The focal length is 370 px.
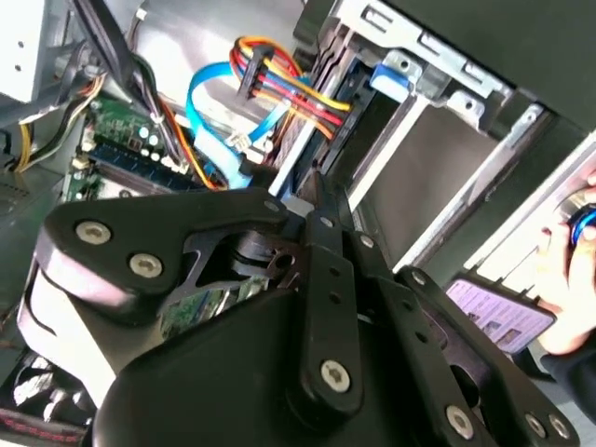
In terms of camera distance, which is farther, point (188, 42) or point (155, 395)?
point (188, 42)

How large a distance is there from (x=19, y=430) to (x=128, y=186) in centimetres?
21.4

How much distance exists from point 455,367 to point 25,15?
0.194 metres

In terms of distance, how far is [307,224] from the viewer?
0.378ft

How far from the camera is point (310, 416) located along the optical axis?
0.061 metres

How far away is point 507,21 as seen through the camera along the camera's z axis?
133 mm

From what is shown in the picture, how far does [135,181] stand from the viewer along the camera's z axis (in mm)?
317

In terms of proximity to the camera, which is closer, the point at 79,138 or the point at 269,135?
the point at 269,135

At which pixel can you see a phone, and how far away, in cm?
(498, 312), 43.6 cm

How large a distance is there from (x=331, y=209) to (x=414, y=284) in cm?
3.9

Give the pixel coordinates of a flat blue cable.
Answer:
[215, 149]

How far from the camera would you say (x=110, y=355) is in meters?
0.063

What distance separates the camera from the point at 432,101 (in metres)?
0.164

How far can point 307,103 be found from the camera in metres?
0.164

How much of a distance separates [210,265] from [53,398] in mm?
318

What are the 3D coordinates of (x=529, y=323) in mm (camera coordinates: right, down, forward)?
(286, 126, 448)

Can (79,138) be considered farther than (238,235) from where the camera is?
Yes

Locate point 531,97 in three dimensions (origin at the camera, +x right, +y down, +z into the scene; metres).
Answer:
(0.095, -0.051, 0.148)

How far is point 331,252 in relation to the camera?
0.329 ft
